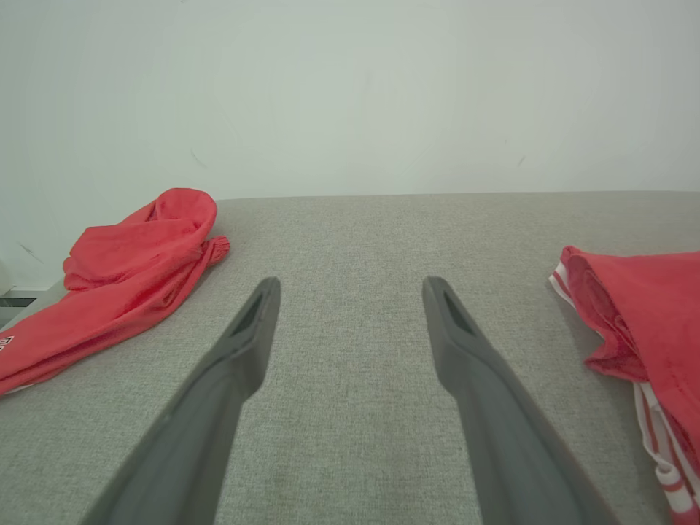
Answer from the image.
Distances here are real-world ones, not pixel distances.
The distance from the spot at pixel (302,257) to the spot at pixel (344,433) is 18 cm.
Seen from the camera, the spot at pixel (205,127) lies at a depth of 63 cm.
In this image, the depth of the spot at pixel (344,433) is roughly 20 cm.
